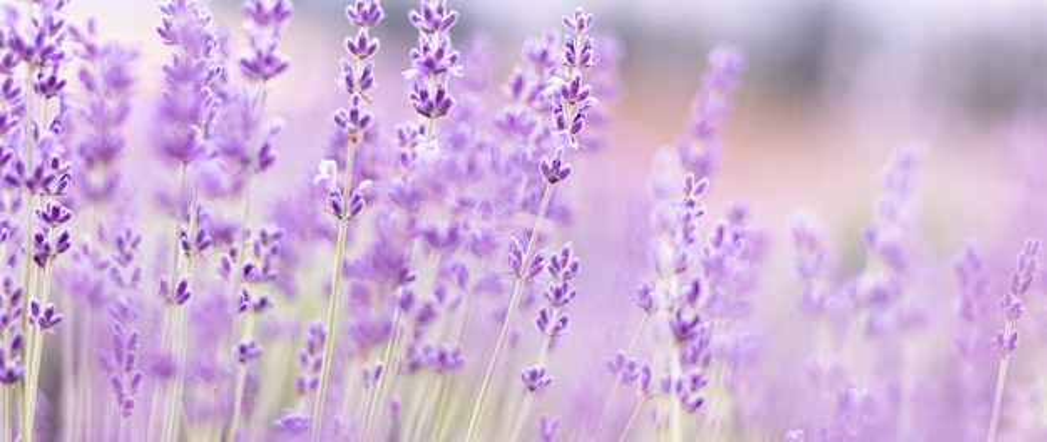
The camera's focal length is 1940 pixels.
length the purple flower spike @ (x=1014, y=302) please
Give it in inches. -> 1.5
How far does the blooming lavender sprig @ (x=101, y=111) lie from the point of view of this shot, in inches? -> 21.7
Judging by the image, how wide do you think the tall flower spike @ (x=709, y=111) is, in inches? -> 0.5
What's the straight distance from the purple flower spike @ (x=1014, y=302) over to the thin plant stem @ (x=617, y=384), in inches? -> 5.2
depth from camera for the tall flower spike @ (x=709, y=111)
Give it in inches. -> 30.8
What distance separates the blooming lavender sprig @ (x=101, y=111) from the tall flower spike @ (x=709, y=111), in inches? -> 12.0
